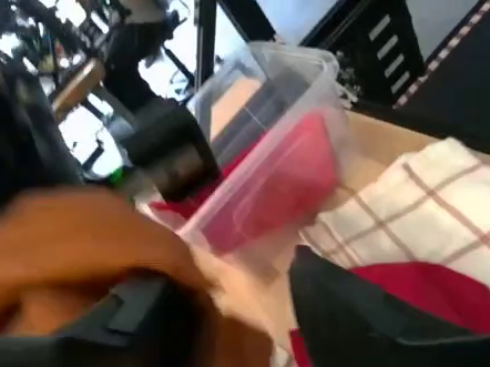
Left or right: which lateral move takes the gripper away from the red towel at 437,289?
left
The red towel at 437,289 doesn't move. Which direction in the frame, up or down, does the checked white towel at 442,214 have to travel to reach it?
down
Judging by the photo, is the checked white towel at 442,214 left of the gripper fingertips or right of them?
right
